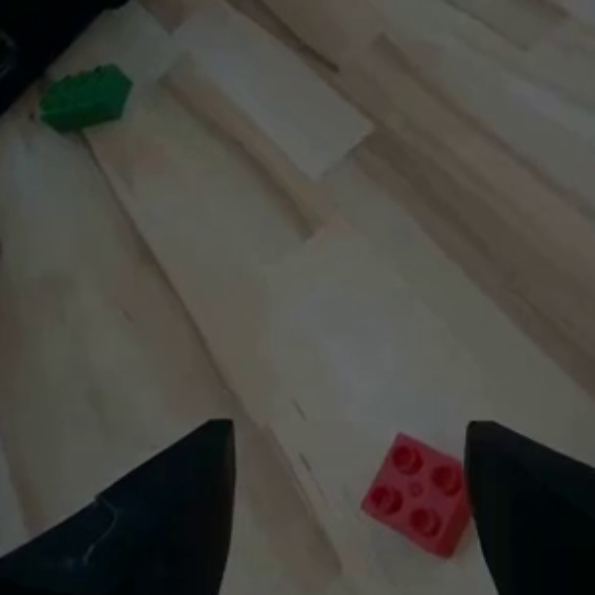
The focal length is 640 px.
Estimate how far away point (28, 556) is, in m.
0.062
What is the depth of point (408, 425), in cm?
25.3
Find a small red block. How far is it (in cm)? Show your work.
Location: (417, 494)
Edges: (405, 533), (444, 454)
Span in pixels = sqrt((444 - 405)^2 + (533 - 454)^2) = 88 px
Real span: about 3.0 cm
Depth = focal length * real span / span in pixels = 640 * 3.0 / 88 = 21.8 cm
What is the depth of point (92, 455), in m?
0.329
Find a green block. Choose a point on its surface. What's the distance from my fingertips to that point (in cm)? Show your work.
Where the fingertips would meet: at (358, 445), depth: about 10.9 cm
Green block: at (83, 100), depth: about 43.5 cm
Forward = object depth - fingertip depth = 43.5 - 10.9 = 32.6 cm
Right of the fingertips: about -15.8 cm
Down from the fingertips: about -18.2 cm
Total distance = sqrt(forward^2 + right^2 + down^2) = sqrt(32.6^2 + (-15.8)^2 + (-18.2)^2) = 40.5 cm
